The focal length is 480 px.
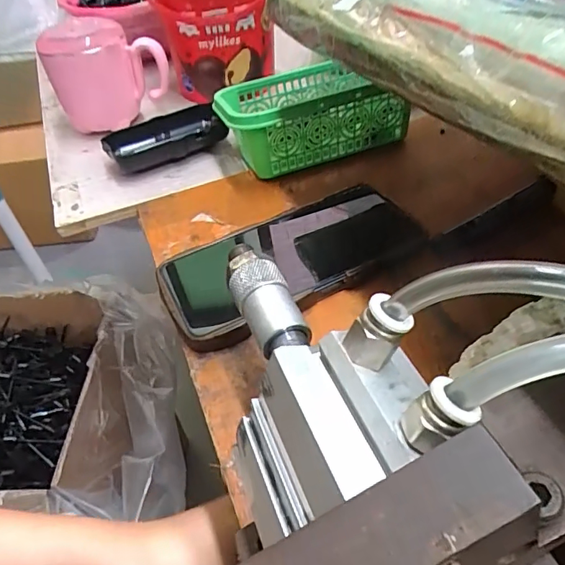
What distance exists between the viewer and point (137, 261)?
5.088ft

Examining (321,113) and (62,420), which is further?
(62,420)

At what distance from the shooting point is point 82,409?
0.58 meters

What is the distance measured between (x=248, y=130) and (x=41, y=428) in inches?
21.35

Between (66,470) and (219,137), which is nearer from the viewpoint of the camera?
(219,137)

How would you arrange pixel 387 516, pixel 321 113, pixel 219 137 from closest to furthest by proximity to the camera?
pixel 387 516 → pixel 321 113 → pixel 219 137

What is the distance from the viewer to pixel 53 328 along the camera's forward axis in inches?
30.03

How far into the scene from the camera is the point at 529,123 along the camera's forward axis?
15.0cm

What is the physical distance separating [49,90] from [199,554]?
1.722 ft

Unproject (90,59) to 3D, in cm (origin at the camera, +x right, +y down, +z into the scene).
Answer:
(-17.1, -19.8, 42.6)

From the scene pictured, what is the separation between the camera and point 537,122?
14.9 cm

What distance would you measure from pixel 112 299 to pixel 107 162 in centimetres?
27.6

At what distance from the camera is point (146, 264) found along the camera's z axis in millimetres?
1562

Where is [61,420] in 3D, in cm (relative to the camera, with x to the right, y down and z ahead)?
(-31.6, 19.6, 68.6)

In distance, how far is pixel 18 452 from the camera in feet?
2.13

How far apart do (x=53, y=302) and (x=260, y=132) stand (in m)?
0.52

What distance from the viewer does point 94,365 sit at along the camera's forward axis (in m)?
0.61

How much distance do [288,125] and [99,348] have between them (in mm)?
426

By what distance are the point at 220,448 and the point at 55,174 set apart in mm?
327

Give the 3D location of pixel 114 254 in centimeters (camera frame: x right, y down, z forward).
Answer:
(-54.3, -8.9, 155.3)

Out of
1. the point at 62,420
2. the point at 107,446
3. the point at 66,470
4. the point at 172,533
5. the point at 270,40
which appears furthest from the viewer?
the point at 62,420

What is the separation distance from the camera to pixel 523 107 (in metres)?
0.15

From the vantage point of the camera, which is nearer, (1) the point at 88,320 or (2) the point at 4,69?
(1) the point at 88,320
